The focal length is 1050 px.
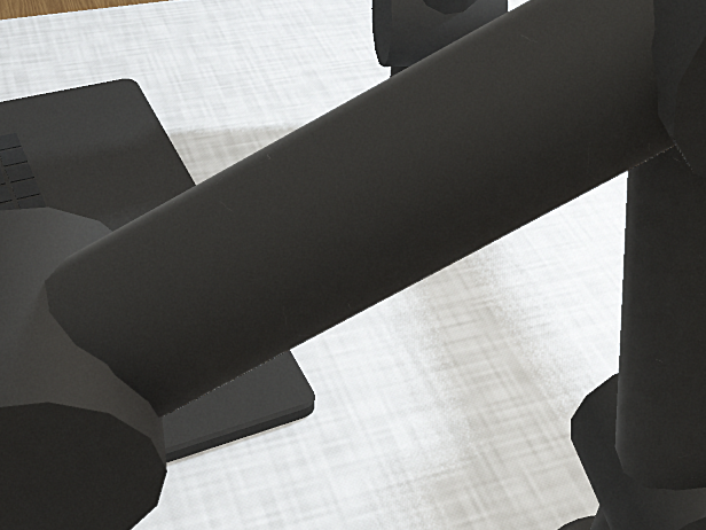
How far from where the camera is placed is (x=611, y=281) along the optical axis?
69.8cm

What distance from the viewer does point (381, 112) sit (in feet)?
0.869

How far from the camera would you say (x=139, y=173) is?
2.400ft

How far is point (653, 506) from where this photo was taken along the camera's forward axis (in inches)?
15.55

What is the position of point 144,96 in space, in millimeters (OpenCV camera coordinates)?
(-158, -127, 802)

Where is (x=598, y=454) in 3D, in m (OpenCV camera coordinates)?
(0.100, 0.077, 0.427)

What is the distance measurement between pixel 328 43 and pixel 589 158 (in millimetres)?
661

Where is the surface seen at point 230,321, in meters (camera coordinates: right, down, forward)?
(-0.031, 0.014, 0.267)

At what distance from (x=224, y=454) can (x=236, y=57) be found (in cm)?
40.3

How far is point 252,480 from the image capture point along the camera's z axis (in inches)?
22.21

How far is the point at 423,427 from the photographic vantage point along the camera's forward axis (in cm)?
59.8

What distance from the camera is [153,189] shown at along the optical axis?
2.361 ft

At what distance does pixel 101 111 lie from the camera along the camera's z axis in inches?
30.80

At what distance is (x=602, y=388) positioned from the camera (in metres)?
0.435

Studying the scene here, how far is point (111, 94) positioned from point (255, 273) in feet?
1.881
